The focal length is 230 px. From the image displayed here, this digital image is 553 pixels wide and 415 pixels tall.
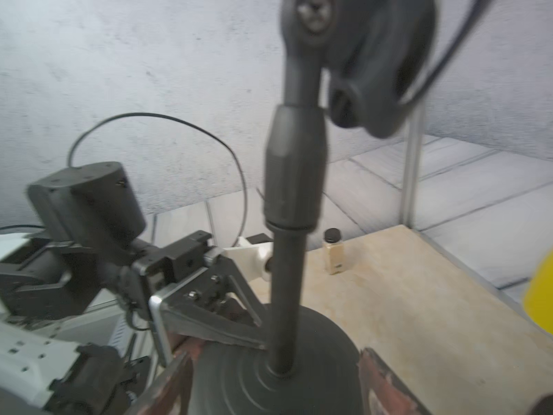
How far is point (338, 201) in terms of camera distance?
66.9 centimetres

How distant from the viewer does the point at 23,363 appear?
0.923 ft

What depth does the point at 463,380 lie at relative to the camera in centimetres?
35.3

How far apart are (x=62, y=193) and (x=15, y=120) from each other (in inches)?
17.80

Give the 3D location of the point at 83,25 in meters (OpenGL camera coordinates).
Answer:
(-0.328, 0.288, -0.412)

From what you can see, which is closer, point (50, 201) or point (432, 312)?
point (50, 201)

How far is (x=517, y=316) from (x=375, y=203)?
37.4cm

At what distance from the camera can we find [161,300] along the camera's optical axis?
0.159 m

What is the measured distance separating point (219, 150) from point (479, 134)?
54.5 cm

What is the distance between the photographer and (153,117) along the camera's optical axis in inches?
19.04

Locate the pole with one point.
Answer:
[287,287]

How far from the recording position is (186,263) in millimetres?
178

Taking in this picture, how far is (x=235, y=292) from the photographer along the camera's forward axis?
187 millimetres

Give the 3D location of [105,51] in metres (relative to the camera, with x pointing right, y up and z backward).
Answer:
(-0.304, 0.259, -0.431)

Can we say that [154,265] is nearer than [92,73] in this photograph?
Yes

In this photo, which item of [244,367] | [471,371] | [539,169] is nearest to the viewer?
[244,367]

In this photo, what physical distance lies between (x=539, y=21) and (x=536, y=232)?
31.1 centimetres

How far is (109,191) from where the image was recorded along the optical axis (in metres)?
0.188
